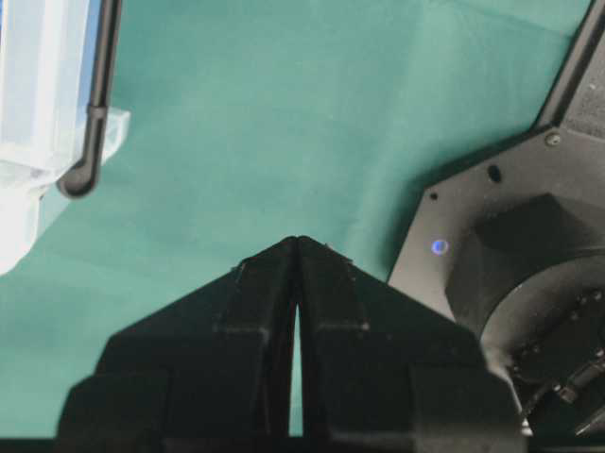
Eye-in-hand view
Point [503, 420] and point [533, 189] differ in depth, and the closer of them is point [503, 420].
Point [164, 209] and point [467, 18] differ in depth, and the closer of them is point [467, 18].
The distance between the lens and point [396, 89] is 0.386 meters.
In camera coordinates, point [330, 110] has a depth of 0.394 meters.
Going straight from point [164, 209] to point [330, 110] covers 0.134 meters.
